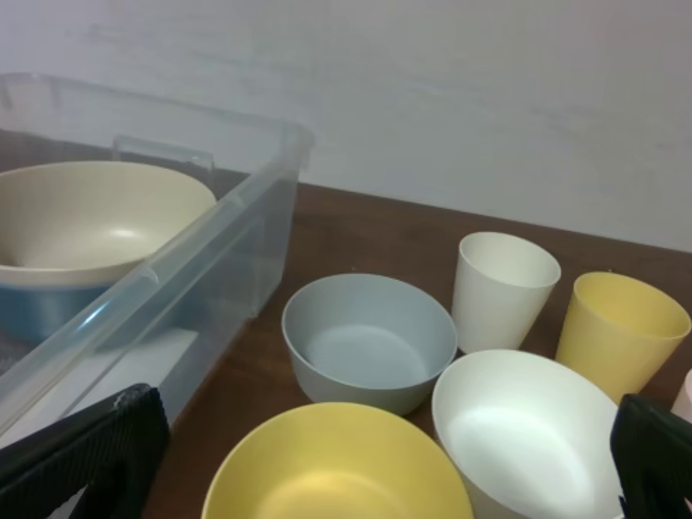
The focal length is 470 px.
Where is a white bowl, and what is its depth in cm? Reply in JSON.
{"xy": [45, 229], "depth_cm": 35.4}
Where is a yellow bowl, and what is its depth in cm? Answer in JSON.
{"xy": [336, 462], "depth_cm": 26.2}
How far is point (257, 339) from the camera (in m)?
0.357
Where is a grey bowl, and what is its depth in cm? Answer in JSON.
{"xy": [368, 329], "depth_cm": 38.0}
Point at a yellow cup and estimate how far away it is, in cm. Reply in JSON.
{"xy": [596, 352], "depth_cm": 31.1}
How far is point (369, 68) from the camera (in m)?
0.542
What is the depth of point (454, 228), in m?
0.576
